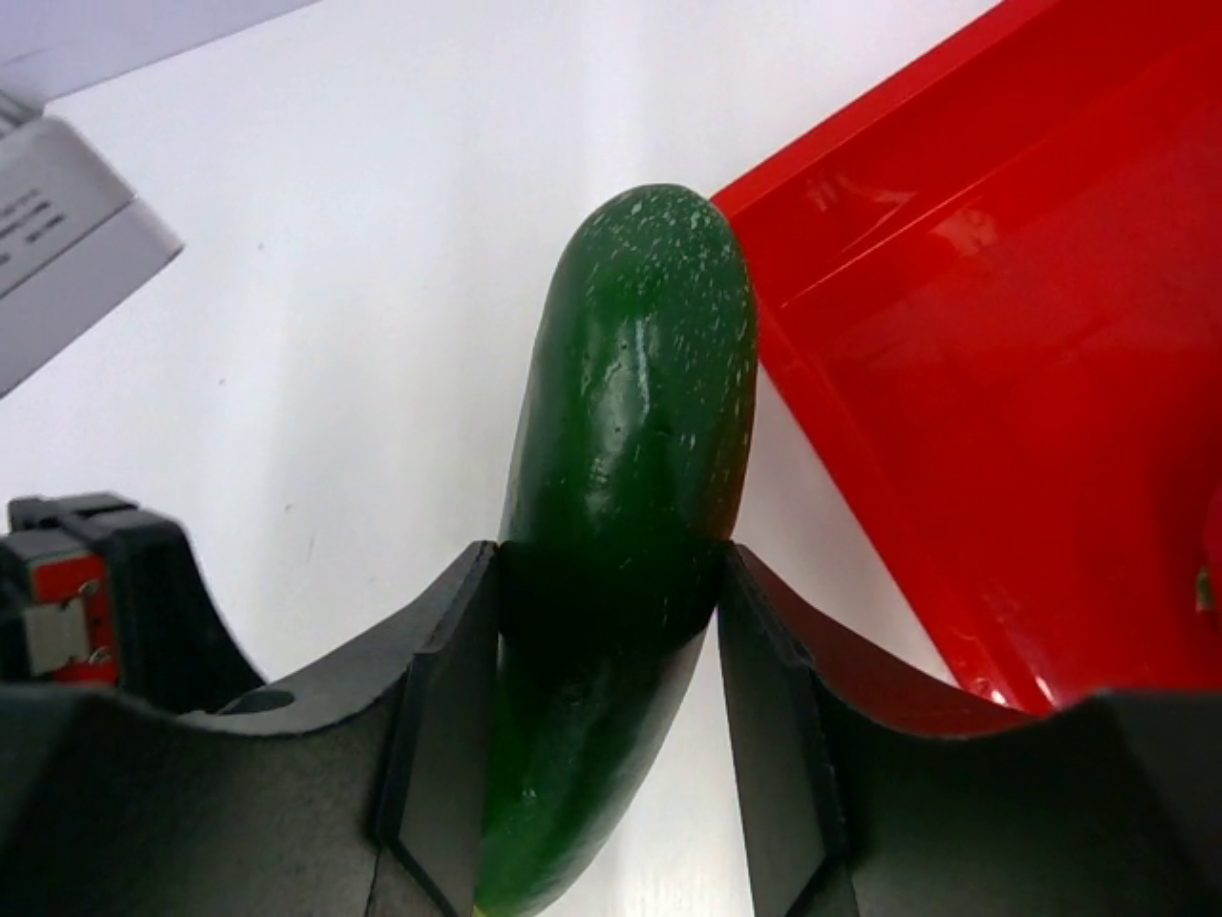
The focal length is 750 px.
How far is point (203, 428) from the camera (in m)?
0.462
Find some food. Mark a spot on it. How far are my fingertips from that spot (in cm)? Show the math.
Where the fingertips would meet: at (609, 564), depth ≈ 14.9 cm
Food: at (638, 409), depth ≈ 11.7 cm
Ahead = object depth - fingertip depth = 11.7 - 14.9 = -3.2 cm
Right of the fingertips ≈ 0.5 cm
Down from the fingertips ≈ -2.8 cm
Distance = √(ahead² + right² + down²) = √((-3.2)² + 0.5² + (-2.8)²) = 4.3 cm
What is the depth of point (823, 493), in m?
0.316
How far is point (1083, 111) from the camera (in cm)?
30.4
